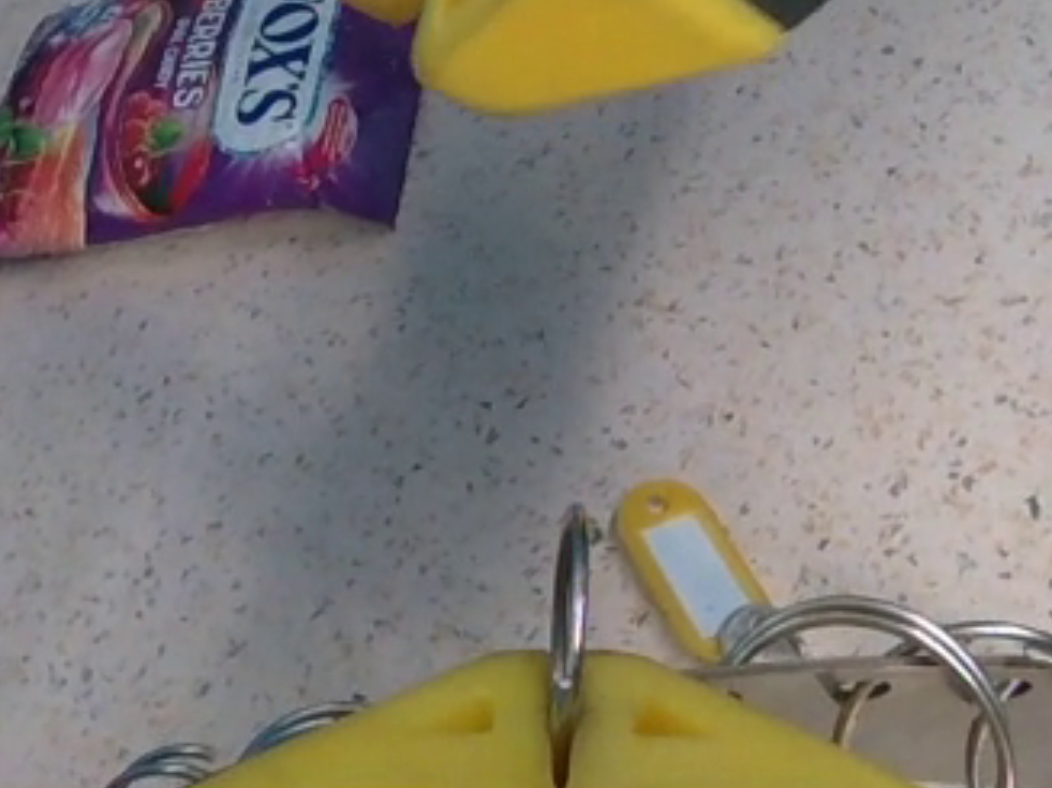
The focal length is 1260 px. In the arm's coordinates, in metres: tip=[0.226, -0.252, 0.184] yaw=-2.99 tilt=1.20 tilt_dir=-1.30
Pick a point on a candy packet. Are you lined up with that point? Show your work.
Candy packet: at (178, 110)
Where the gripper would land, going straight down: below the picture
Error right in the picture: about -0.171 m
Error up in the picture: about 0.260 m
Picture right, in the arm's axes = (cos(yaw), sin(yaw)) = (cos(-2.99), sin(-2.99)) = (-0.989, -0.151)
Picture up, in the arm's axes = (-sin(yaw), cos(yaw)) = (0.151, -0.989)
Move = error right * picture right + error up * picture up = -0.171 * (-0.989, -0.151) + 0.260 * (0.151, -0.989) = (0.208, -0.231) m
Target = tip + move = (0.226, -0.252) + (0.208, -0.231) = (0.434, -0.483) m
Length of the move = sqrt(0.208^2 + (-0.231)^2) = 0.311 m
Lined up (within 0.02 m)? 0.311 >= 0.02, so no
